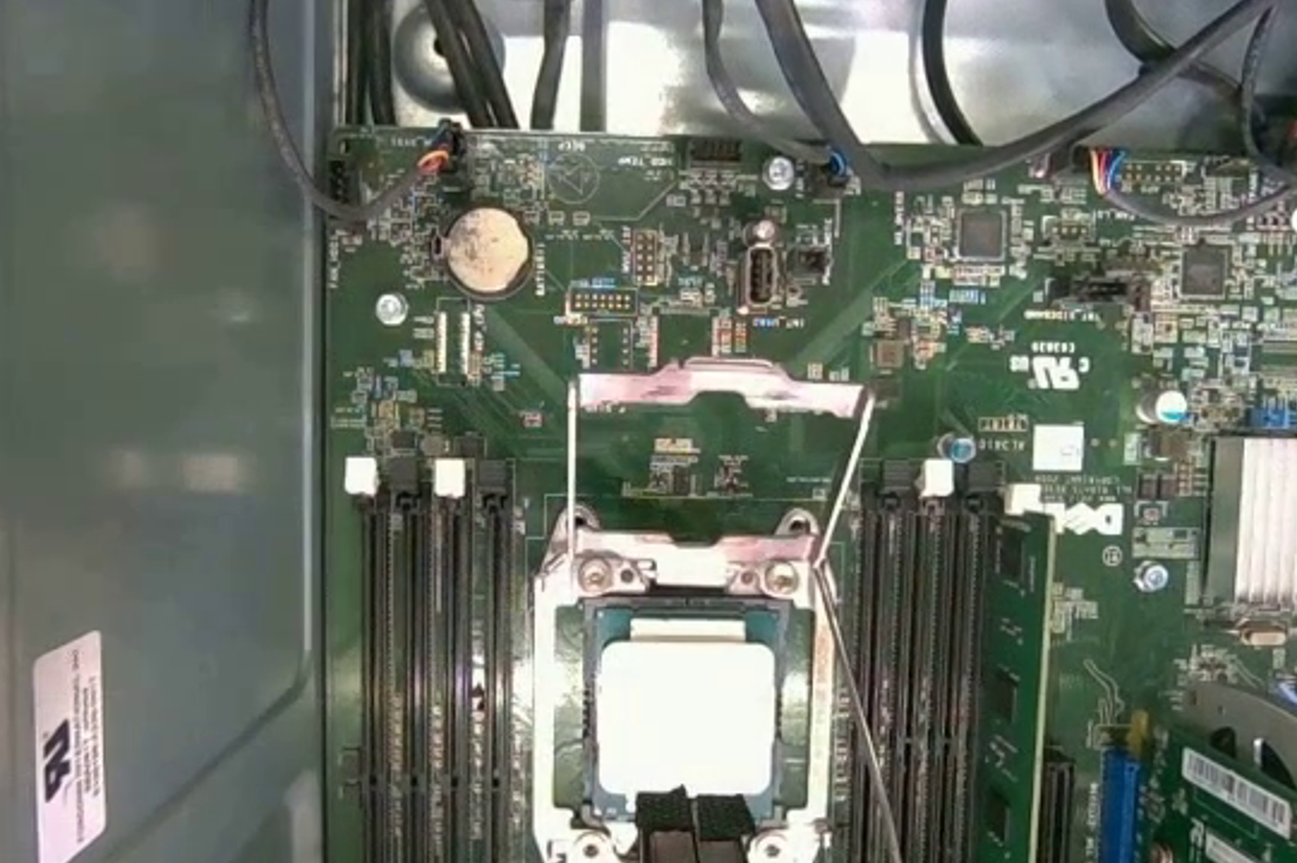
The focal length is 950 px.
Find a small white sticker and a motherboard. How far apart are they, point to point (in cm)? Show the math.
Small white sticker: at (68, 674), depth ≈ 12.9 cm
Motherboard: at (684, 403), depth ≈ 23.9 cm
Difference across the image ≈ 10.0 cm
Depth difference = 23.9 - 12.9 = 11.0 cm
Total distance = √(difference across the image² + depth difference²) = √(10.0² + 11.0²) = 14.9 cm
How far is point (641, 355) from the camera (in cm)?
23.8
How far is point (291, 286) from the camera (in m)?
0.216
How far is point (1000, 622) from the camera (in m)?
0.234
